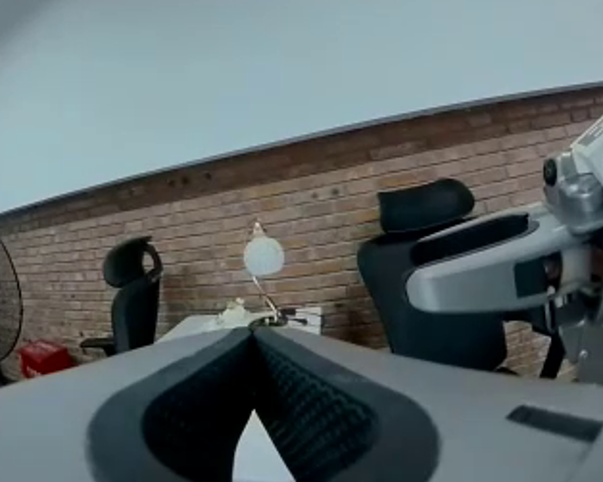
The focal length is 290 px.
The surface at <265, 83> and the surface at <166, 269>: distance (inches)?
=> Around 38.1 inches
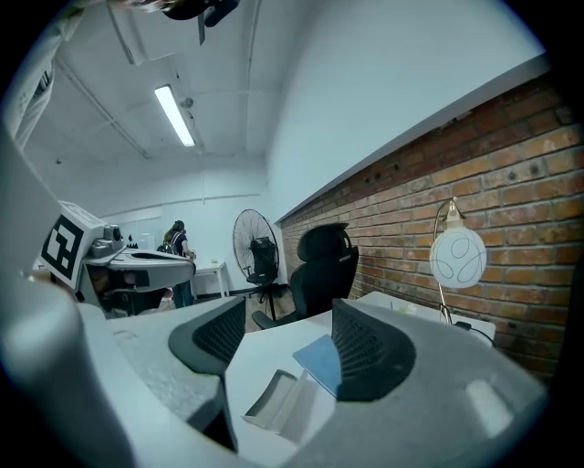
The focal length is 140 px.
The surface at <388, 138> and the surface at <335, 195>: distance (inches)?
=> Around 24.5 inches
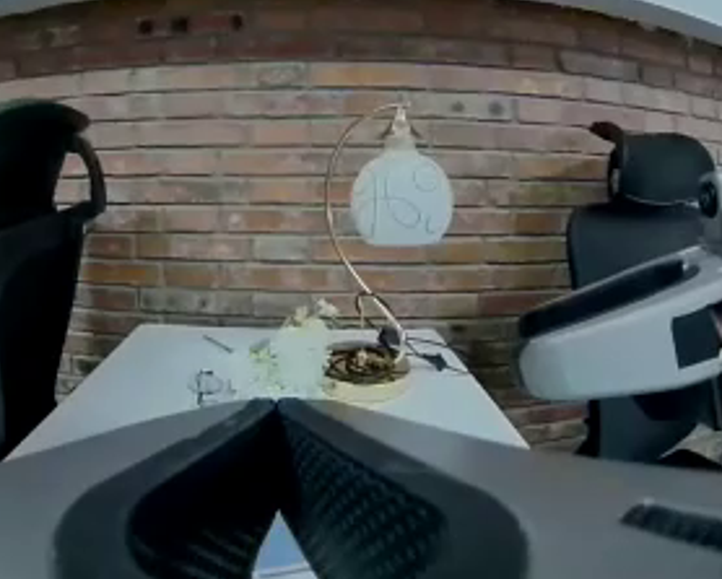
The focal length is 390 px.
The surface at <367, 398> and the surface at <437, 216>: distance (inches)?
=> Around 10.5 inches
